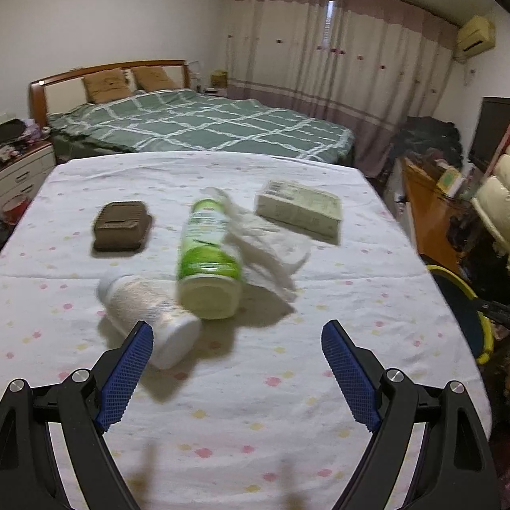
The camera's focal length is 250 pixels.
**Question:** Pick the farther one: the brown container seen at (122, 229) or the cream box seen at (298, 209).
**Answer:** That's the cream box.

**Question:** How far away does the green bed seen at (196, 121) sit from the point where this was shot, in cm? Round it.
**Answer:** The green bed seen at (196, 121) sits about 138 centimeters away.

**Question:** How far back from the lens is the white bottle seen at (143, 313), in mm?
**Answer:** I'd say 157 millimeters.

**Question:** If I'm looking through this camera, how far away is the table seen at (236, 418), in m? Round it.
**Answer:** Depth: 0.15 meters.

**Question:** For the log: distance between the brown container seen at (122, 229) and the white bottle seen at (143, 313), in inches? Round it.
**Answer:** Best guess: 5 inches.

